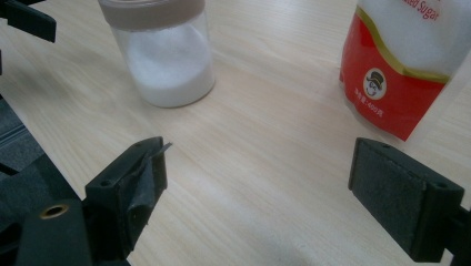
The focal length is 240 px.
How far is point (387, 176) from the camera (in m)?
0.08
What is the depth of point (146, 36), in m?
0.18
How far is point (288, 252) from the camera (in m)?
0.14
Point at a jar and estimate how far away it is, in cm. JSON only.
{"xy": [159, 29], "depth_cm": 17.4}
